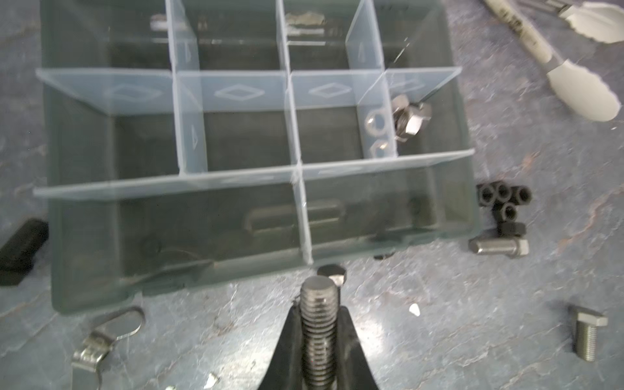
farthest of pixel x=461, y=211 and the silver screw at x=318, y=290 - Pixel x=461, y=211.
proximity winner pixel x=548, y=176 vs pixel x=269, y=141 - Pixel x=269, y=141.
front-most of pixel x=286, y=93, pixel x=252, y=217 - Pixel x=286, y=93.
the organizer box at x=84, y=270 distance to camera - 5.6 in.
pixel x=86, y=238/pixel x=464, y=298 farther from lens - Pixel x=464, y=298.
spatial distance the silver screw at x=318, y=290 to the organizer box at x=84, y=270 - 6.5 in.
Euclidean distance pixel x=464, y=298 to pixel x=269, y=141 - 9.7 in.
